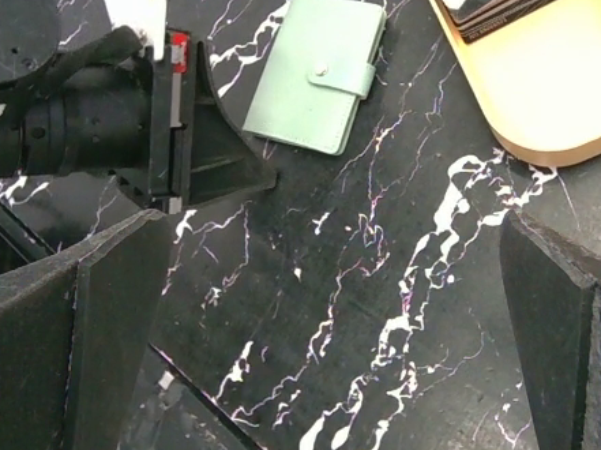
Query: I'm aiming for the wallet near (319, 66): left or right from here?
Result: Left.
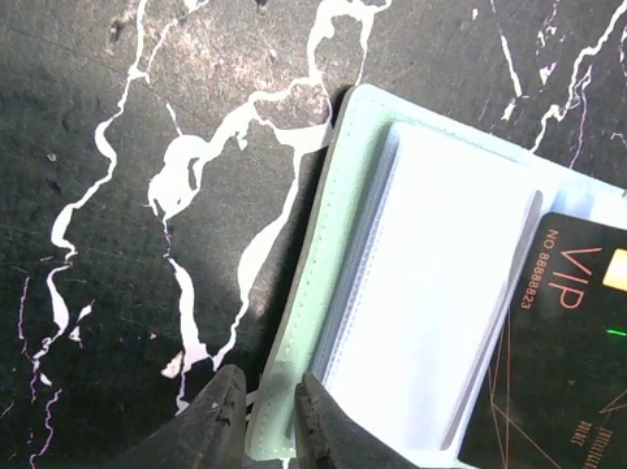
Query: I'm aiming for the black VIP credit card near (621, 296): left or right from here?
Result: Right.
